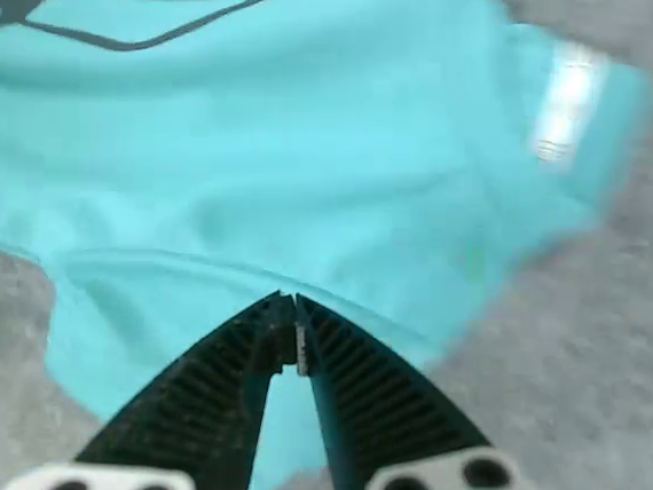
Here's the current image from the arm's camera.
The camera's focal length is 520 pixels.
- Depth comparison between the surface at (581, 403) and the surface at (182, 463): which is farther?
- the surface at (581, 403)
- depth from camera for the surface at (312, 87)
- 0.177 meters
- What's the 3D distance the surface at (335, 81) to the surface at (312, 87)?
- 0.008 meters
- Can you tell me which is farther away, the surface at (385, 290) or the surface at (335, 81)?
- the surface at (385, 290)
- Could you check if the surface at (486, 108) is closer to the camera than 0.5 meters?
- yes
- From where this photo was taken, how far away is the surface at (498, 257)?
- 0.202 meters
